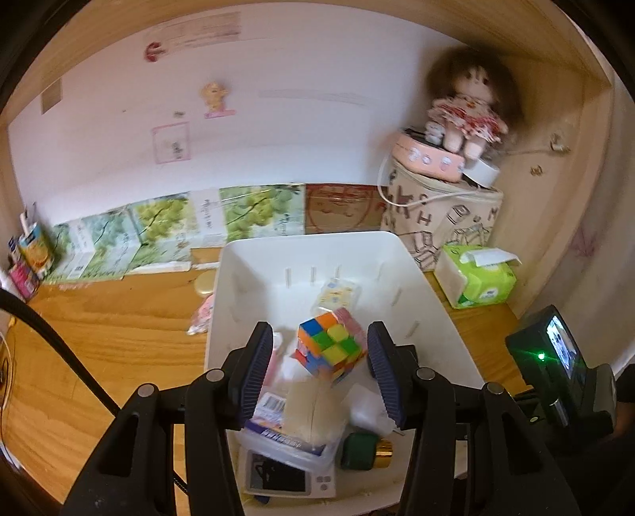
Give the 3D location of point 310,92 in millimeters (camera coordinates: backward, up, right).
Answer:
(-323, 280, -12)

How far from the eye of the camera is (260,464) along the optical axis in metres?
0.16

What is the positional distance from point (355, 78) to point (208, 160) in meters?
0.29

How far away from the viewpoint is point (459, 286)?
332 mm

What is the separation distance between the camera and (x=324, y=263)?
0.36m

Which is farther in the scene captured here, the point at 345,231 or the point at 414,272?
the point at 345,231

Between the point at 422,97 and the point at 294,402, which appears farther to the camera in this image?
the point at 422,97

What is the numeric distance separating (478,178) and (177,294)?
0.55m

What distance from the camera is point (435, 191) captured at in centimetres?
31.7

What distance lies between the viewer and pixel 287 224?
480 millimetres

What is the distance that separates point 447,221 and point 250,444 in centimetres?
39.9

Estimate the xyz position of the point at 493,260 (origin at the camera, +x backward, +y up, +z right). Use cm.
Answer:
(-30.2, 0.7, 26.6)

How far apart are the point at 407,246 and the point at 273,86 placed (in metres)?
0.35

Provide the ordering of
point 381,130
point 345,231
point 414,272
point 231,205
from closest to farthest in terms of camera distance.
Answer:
point 414,272
point 381,130
point 231,205
point 345,231

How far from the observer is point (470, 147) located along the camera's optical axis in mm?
301

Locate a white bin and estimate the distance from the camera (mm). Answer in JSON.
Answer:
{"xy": [317, 248], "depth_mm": 344}

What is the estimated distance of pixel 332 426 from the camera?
0.566 ft

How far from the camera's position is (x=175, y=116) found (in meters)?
0.30

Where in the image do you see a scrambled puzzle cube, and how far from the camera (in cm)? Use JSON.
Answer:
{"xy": [331, 347], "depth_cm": 22.1}
